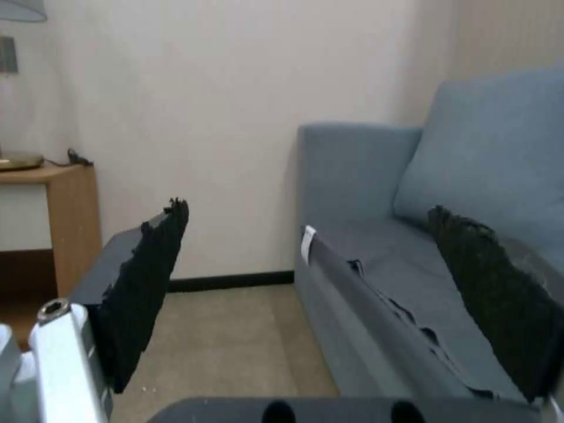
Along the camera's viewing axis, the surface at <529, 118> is 77.1 cm out.
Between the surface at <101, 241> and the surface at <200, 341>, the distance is 54.1 cm.
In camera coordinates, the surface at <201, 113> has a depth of 118.8 cm.
